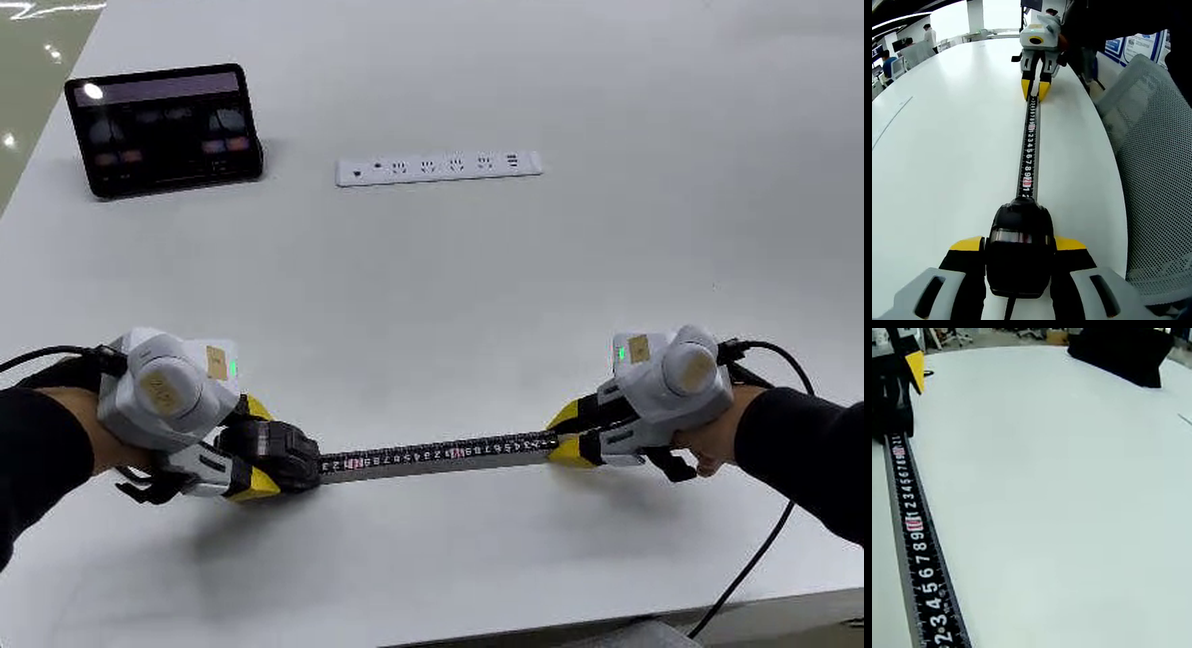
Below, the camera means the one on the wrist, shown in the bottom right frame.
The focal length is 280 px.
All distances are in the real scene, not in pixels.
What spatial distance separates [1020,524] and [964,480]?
6.4 centimetres

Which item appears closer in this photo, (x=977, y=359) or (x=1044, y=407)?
(x=1044, y=407)

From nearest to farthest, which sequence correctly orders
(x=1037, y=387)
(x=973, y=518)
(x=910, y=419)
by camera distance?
(x=973, y=518) < (x=910, y=419) < (x=1037, y=387)

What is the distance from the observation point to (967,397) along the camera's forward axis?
1.205ft

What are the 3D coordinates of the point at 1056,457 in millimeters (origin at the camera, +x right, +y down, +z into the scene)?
(24, -28, 264)

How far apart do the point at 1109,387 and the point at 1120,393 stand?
2.9 cm

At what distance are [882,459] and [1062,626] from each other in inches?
8.47

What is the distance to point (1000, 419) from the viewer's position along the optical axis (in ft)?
1.048

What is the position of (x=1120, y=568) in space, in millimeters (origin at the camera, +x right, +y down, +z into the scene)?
(60, 49, 174)

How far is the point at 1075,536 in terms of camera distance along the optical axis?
0.625 feet

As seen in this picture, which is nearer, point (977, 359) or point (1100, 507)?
point (1100, 507)

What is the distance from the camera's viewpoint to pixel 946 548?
0.554ft

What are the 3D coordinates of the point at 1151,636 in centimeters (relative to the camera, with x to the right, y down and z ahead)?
(7.6, 7.9, 13.9)

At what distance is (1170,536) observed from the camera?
20.4 cm

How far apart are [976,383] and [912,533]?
328mm

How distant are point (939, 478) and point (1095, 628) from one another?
0.540ft

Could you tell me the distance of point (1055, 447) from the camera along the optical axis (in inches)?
11.01

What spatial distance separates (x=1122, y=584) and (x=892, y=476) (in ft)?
0.607

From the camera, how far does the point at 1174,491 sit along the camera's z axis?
0.251 m

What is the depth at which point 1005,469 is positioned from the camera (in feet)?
0.792

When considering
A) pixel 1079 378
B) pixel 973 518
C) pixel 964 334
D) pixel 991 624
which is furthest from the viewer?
pixel 964 334

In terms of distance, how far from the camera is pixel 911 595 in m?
0.125

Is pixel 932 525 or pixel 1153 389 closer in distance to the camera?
pixel 932 525
